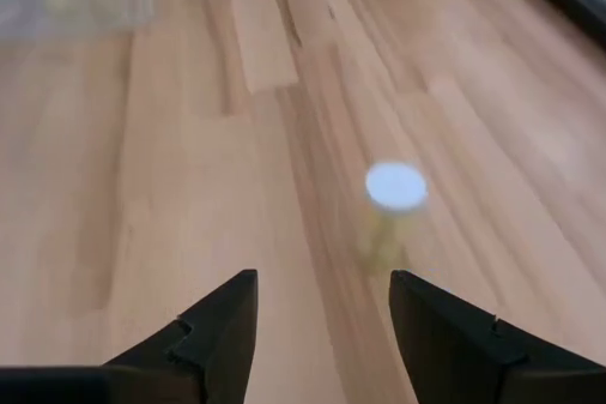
(1) In this image, is the white cap narrower than 5.9 cm? Yes or no?
Solution: Yes.
(2) depth from camera for the white cap
Answer in centimeters. Reply in plain English.
Solution: About 16.5 cm.
